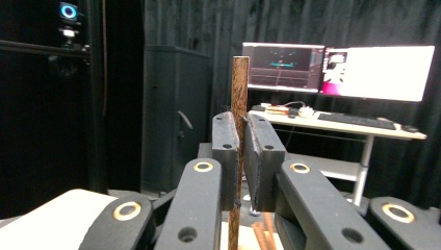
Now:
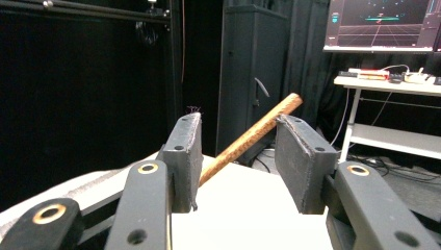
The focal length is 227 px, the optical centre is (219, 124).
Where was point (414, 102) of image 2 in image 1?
[311, 131]
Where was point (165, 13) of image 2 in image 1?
[85, 47]
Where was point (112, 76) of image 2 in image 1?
[16, 111]
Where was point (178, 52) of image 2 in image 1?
[99, 85]
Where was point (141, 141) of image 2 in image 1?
[53, 179]
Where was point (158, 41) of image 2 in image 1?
[77, 74]
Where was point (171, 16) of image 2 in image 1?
[91, 51]
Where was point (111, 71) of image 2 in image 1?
[15, 105]
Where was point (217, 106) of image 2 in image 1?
[142, 139]
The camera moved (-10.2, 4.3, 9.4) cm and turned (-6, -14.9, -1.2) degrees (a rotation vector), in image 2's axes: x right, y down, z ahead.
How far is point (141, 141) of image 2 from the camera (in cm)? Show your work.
In image 1: (53, 179)
Lens distortion: small
Corrected for the turn = (53, 179) rotated by (6, 14.9, 1.2) degrees = (132, 146)
Parallax in x = 132 − 141 = -9 px, too small to triangulate
Depth by eye ≈ 137.6 cm
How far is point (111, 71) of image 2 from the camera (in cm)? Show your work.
In image 1: (15, 105)
Lens distortion: small
Corrected for the turn = (15, 105) rotated by (6, 14.9, 1.2) degrees = (102, 83)
Parallax in y = 83 − 71 = 12 px
Pixels from centre = 83 − 124 = -41 px
Depth = (focal length × move down − pixels from centre × move ahead) ÷ parallax = (227 × 4.3 − (-41) × 9.4) ÷ 12 = (976.1 − (-385.4)) ÷ 12 = 1361.5 ÷ 12 = 113.5 cm
